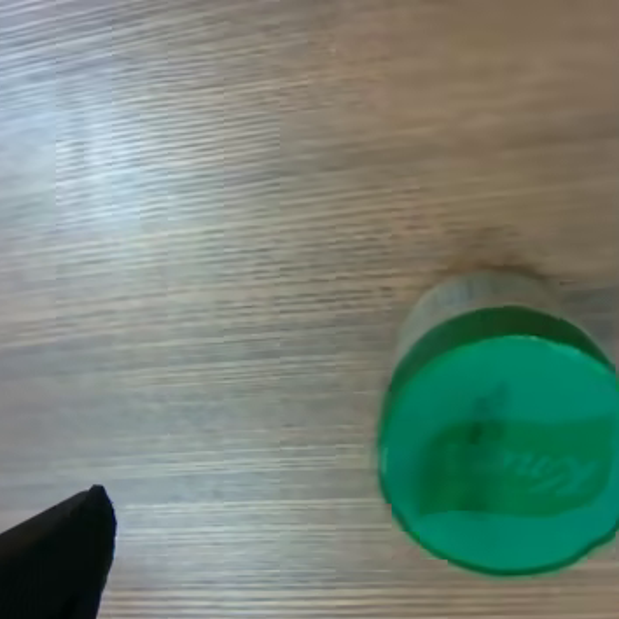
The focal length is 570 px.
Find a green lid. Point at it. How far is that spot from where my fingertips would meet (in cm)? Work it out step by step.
Where the fingertips would meet: at (385, 520), depth ≈ 9.5 cm
Green lid: at (514, 438), depth ≈ 13.8 cm
Ahead = object depth - fingertip depth = 13.8 - 9.5 = 4.3 cm
Right of the fingertips ≈ 3.1 cm
Down from the fingertips ≈ -0.4 cm
Straight-line distance = sqrt(ahead^2 + right^2 + down^2) = sqrt(4.3^2 + 3.1^2 + (-0.4)^2) = 5.3 cm
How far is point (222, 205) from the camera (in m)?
0.22
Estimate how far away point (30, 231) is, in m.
0.23
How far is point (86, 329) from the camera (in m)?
0.23
